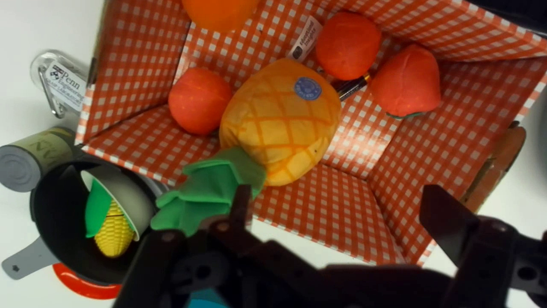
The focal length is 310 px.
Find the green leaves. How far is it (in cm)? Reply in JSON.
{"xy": [204, 192], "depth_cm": 18.9}
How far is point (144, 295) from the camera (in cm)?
8.3
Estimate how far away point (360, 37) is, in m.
0.230
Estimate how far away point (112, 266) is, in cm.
29.3
